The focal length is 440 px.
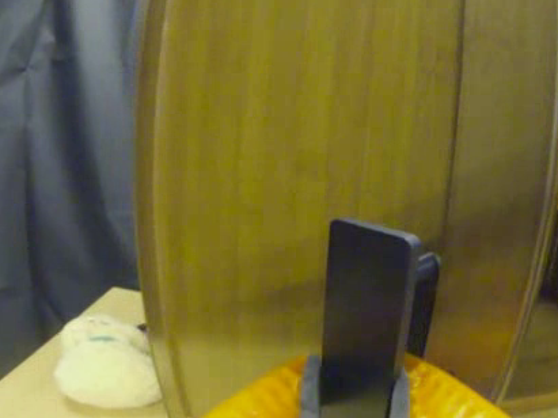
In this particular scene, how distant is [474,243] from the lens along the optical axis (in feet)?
0.533

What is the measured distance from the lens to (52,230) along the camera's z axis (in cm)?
91.0

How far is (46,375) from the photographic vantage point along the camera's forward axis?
0.501 meters

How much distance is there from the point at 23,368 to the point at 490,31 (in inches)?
26.38

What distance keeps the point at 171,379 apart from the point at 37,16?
0.918 metres

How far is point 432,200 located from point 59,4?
3.367 feet

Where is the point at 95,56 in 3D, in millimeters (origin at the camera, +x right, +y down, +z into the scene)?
(-425, -366, 862)

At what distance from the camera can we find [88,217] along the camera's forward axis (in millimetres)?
931

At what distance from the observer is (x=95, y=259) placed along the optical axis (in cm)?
95.5

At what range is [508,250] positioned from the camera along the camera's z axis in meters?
0.152

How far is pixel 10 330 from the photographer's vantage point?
2.675 ft

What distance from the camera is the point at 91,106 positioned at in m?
0.881

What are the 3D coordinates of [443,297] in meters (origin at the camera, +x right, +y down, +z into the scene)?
(0.070, 0.047, 0.178)

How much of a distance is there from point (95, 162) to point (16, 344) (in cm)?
52.4

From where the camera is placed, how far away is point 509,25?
131mm

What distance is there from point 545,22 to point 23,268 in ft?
3.342

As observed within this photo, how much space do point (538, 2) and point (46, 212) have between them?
1.006m

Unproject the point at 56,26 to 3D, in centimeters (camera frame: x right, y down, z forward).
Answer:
(-54.2, -44.9, 84.0)
